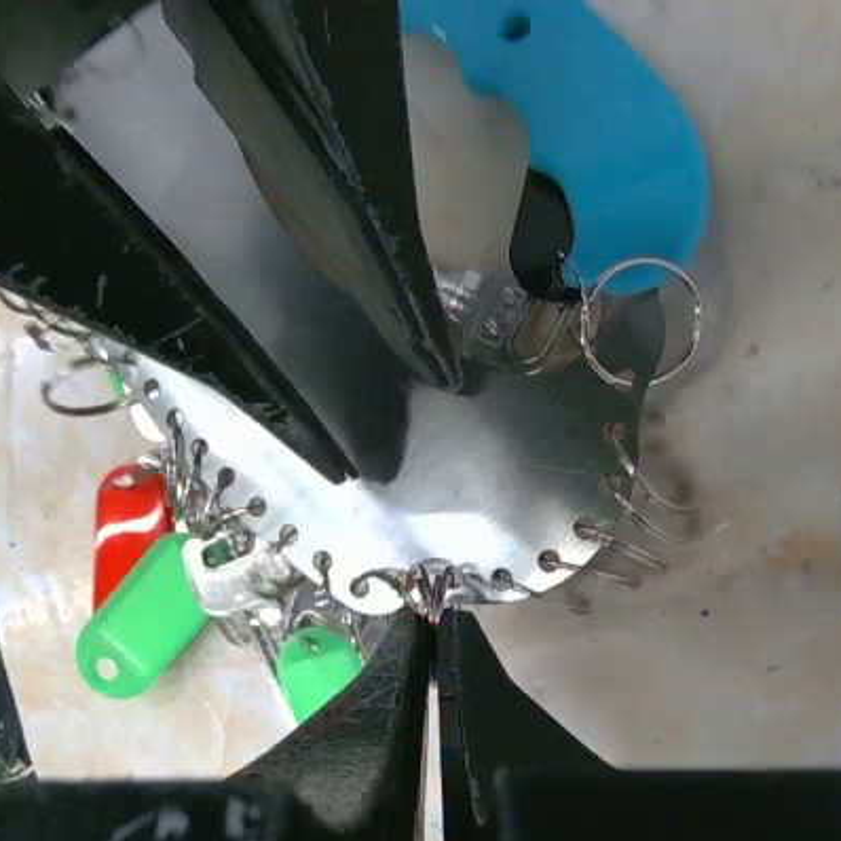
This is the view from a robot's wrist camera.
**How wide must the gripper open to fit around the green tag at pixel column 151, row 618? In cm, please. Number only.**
2.2

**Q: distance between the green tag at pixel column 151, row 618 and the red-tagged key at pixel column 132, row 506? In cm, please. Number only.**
2.8

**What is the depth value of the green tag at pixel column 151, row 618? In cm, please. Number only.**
19.8

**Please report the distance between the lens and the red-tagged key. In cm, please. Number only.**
20.3

